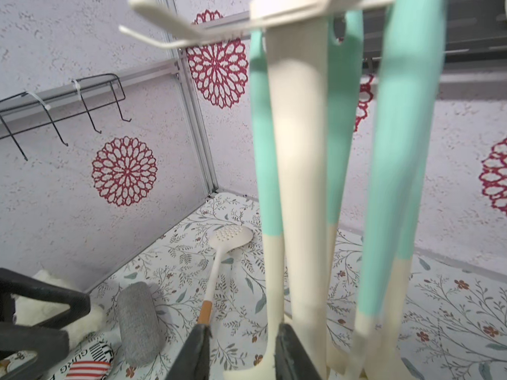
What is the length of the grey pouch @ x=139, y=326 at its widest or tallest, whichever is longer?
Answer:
About 0.152 m.
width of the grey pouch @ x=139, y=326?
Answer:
About 0.069 m.
